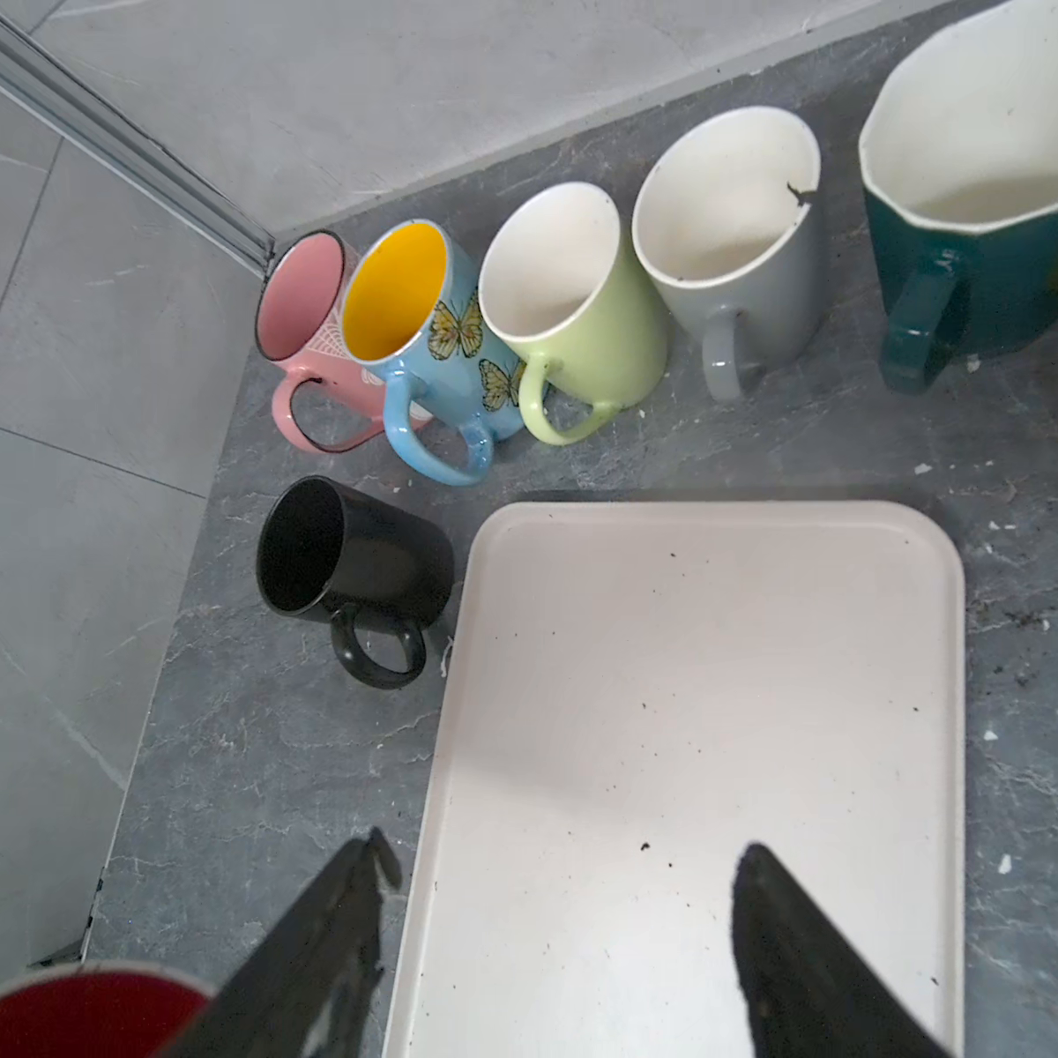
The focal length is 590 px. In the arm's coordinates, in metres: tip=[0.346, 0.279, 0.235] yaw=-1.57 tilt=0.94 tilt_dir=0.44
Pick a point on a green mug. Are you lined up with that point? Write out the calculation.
Green mug: pixel (601, 317)
Spot straight below the gripper: (788, 795)
Offset right in the image ≈ -0.043 m
Offset up in the image ≈ 0.202 m
Image right, in the arm's axes = (cos(yaw), sin(yaw)) = (cos(-1.57), sin(-1.57)) = (0.001, -1.000)
Image up, in the arm's axes = (-sin(yaw), cos(yaw)) = (1.000, 0.001)
Move = offset right × image right + offset up × image up = -0.043 × (0.001, -1.000) + 0.202 × (1.000, 0.001) = (0.202, 0.043) m
New position = tip + move = (0.346, 0.279) + (0.202, 0.043) = (0.548, 0.322) m
Length of the move = √(0.202² + 0.043²) = 0.207 m
Lined up (within 0.02 m)? 0.207 ≥ 0.02, so no
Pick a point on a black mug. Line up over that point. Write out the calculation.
Black mug: pixel (354, 563)
Spot straight below the gripper: (788, 795)
Offset right in the image ≈ -0.205 m
Offset up in the image ≈ 0.114 m
Image right, in the arm's axes = (cos(yaw), sin(yaw)) = (cos(-1.57), sin(-1.57)) = (0.001, -1.000)
Image up, in the arm's axes = (-sin(yaw), cos(yaw)) = (1.000, 0.001)
Move = offset right × image right + offset up × image up = -0.205 × (0.001, -1.000) + 0.114 × (1.000, 0.001) = (0.114, 0.205) m
New position = tip + move = (0.346, 0.279) + (0.114, 0.205) = (0.460, 0.484) m
Length of the move = √(0.114² + 0.205²) = 0.235 m
Lined up before moving (within 0.02 m)? 0.235 ≥ 0.02, so no
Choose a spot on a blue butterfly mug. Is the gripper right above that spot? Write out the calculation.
Blue butterfly mug: pixel (419, 336)
Spot straight below the gripper: (788, 795)
Offset right in the image ≈ -0.138 m
Offset up in the image ≈ 0.212 m
Image right, in the arm's axes = (cos(yaw), sin(yaw)) = (cos(-1.57), sin(-1.57)) = (0.001, -1.000)
Image up, in the arm's axes = (-sin(yaw), cos(yaw)) = (1.000, 0.001)
Move = offset right × image right + offset up × image up = -0.138 × (0.001, -1.000) + 0.212 × (1.000, 0.001) = (0.212, 0.138) m
New position = tip + move = (0.346, 0.279) + (0.212, 0.138) = (0.558, 0.417) m
Length of the move = √(0.212² + 0.138²) = 0.253 m
Lined up (within 0.02 m)? 0.253 ≥ 0.02, so no
